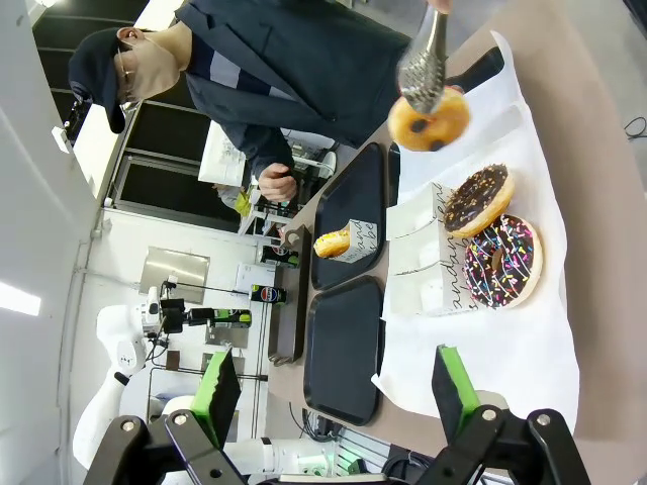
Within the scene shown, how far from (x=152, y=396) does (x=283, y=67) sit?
11.870ft

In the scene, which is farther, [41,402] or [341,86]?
[41,402]

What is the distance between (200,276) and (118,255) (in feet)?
3.128

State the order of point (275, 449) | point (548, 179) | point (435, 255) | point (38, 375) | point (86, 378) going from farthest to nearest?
point (86, 378) > point (38, 375) > point (275, 449) > point (435, 255) > point (548, 179)

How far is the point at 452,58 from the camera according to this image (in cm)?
49.7

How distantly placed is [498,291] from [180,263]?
12.714 feet

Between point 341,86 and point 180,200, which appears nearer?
point 341,86

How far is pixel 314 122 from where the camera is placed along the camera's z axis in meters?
0.774

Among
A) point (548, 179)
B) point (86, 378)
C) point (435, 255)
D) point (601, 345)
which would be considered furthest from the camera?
point (86, 378)

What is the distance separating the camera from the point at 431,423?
427 millimetres

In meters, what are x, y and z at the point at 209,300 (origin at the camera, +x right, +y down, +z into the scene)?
(-1.250, 0.556, 3.845)

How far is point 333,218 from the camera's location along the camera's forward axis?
2.863 ft

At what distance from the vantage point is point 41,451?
222.5cm

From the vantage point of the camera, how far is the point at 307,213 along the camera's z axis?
106.6 cm

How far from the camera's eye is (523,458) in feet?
0.264

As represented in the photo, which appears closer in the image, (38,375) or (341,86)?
(341,86)

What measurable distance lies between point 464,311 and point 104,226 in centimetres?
405.1

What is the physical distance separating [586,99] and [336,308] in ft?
1.979

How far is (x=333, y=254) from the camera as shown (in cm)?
67.6

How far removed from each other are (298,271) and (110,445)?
0.952 m

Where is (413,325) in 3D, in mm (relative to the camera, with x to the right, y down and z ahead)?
(119, 101, 467)

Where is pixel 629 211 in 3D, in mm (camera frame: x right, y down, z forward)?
(260, -32, 233)

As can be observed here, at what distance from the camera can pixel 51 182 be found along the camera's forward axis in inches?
86.50
